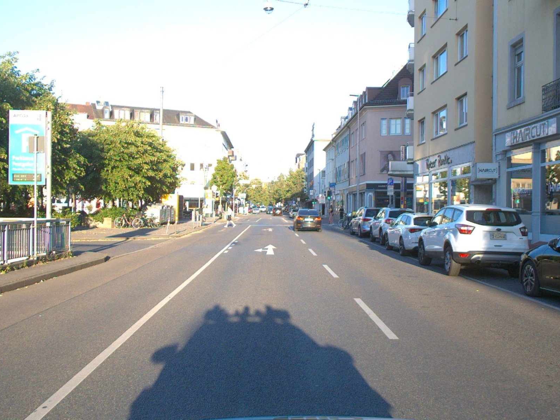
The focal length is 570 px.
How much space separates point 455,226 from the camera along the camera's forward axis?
13505mm

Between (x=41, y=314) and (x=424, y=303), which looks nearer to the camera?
(x=41, y=314)

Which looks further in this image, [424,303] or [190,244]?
[190,244]

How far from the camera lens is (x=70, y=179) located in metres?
31.9

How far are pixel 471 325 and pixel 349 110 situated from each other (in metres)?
67.7

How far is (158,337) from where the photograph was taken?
21.9 ft

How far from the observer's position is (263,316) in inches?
317

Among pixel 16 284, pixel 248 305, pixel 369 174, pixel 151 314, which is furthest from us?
pixel 369 174

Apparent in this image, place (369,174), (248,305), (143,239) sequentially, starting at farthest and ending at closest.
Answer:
(369,174) > (143,239) > (248,305)

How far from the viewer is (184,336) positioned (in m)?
6.80

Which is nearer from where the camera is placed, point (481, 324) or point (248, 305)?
point (481, 324)

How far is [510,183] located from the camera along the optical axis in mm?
22856

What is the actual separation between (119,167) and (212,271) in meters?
26.0

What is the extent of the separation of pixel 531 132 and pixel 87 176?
28.2 meters

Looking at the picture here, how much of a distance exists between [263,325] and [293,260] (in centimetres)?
916

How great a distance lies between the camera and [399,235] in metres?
20.2

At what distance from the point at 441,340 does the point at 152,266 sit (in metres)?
10.0

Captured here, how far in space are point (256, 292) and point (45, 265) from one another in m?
6.93

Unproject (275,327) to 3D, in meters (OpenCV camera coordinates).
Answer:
(-0.06, 1.45, 7.32)

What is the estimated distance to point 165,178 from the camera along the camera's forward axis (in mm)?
45452

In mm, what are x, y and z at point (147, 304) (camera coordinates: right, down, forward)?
(-2132, 1442, 9109)

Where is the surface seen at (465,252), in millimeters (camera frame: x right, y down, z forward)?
(4237, 928, 12863)

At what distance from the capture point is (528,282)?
10612 millimetres
